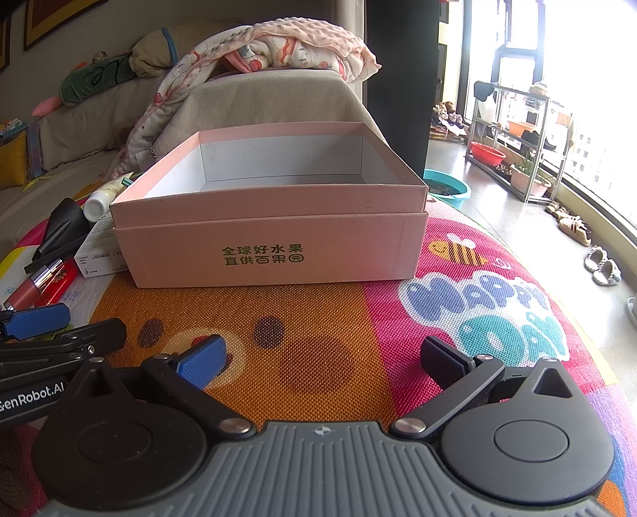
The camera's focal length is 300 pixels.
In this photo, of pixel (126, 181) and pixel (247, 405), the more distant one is pixel (126, 181).
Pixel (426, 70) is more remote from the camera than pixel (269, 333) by twenty-four inches.
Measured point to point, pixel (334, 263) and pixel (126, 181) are ten inches apart.
